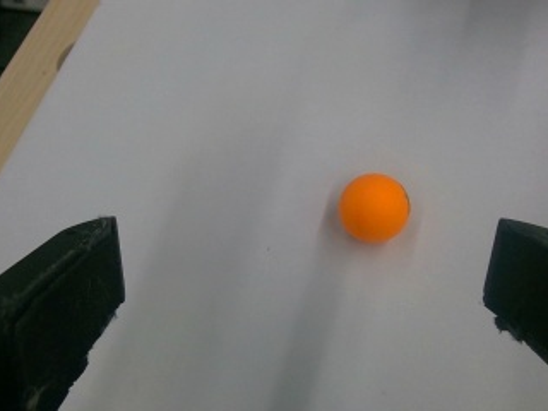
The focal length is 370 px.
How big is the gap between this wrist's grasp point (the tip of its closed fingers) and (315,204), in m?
0.140

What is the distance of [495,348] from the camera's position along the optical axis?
0.664 ft

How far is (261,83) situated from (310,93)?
0.140ft

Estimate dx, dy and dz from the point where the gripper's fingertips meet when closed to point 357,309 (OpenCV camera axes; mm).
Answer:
(41, 54, 109)

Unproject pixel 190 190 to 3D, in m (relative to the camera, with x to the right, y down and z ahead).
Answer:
(-0.062, -0.011, 0.275)

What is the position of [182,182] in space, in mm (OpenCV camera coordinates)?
(-69, -17, 278)

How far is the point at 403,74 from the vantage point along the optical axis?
278 millimetres

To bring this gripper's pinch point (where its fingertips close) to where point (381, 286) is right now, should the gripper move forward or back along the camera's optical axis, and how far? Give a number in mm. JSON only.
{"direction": "forward", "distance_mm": 111}

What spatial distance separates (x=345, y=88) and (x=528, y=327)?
0.240m

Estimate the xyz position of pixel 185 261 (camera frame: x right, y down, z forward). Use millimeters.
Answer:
(-61, 38, 255)

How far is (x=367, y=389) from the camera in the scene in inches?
8.12

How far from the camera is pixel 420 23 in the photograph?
293mm

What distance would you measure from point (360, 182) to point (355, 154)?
0.053m

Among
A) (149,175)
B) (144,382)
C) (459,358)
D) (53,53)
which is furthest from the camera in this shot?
(53,53)

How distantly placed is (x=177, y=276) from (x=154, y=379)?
0.064m

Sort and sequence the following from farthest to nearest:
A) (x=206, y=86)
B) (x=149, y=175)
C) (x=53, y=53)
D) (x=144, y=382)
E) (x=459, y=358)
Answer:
(x=53, y=53) → (x=206, y=86) → (x=149, y=175) → (x=144, y=382) → (x=459, y=358)

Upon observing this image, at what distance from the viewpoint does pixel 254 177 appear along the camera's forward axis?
0.269 meters

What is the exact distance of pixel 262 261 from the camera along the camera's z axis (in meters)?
0.244

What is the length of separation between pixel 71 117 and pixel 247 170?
177 millimetres

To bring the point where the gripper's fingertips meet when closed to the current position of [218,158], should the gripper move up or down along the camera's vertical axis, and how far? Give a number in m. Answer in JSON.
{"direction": "up", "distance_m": 0.043}

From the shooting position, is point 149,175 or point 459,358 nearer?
point 459,358

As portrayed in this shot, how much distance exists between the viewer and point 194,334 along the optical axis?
235mm

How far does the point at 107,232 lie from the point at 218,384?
6.87 inches

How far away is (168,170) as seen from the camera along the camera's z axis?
0.936 ft

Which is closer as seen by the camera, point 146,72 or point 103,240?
point 103,240

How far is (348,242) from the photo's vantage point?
0.782 feet

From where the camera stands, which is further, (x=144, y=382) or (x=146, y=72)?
(x=146, y=72)
